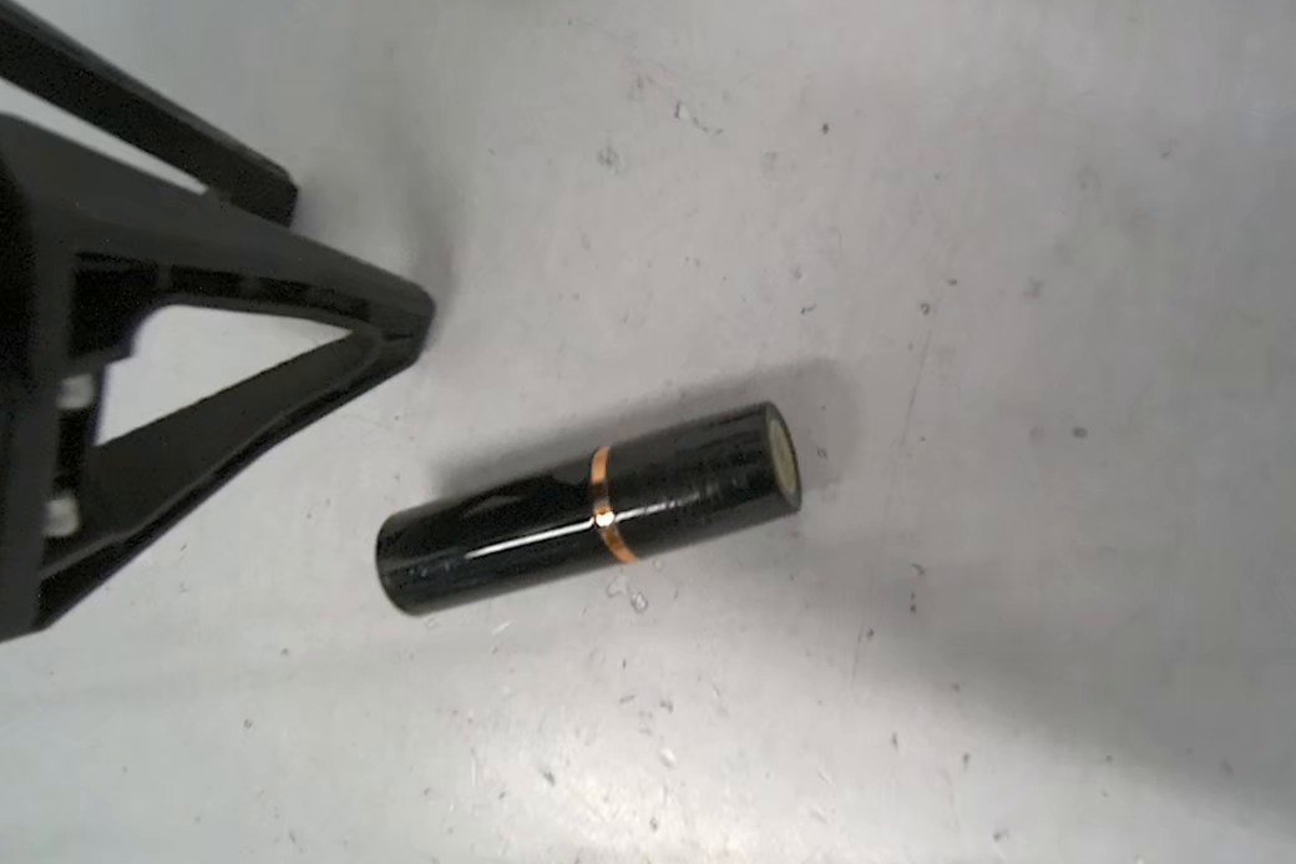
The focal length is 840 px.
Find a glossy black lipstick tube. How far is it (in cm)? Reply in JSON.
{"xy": [703, 479], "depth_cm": 13.6}
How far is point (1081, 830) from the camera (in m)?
0.14
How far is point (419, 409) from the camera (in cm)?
17.4
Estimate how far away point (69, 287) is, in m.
0.09
